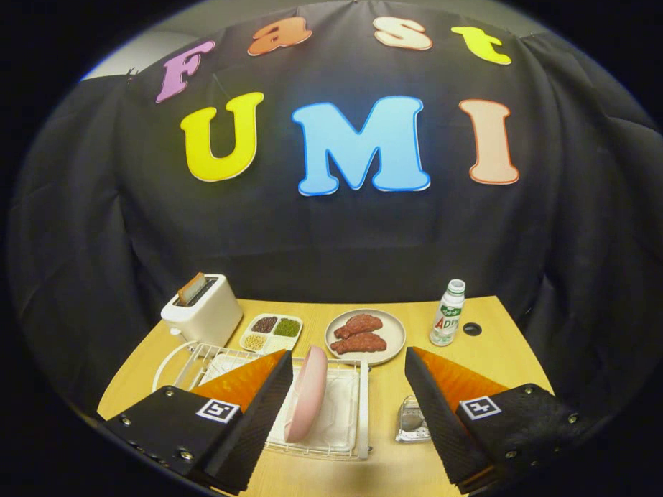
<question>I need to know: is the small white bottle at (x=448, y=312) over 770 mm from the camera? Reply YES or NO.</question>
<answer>NO</answer>
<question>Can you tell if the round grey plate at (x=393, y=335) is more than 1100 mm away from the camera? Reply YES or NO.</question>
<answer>NO</answer>
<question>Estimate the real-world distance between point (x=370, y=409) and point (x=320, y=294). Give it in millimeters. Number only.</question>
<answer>442</answer>
